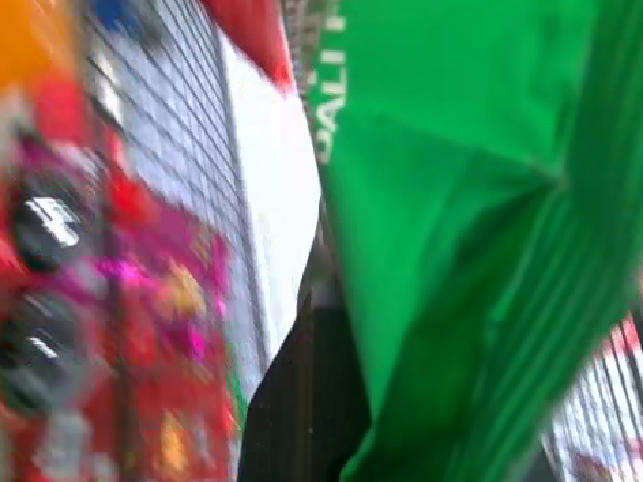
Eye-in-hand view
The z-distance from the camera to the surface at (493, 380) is 0.062 metres.
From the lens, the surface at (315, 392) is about 0.063 metres away.
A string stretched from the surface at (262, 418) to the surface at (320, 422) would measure 0.009 metres.
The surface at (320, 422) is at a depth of 0.061 metres.
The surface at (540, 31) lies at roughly 0.062 metres from the camera.
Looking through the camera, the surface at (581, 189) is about 0.057 metres away.
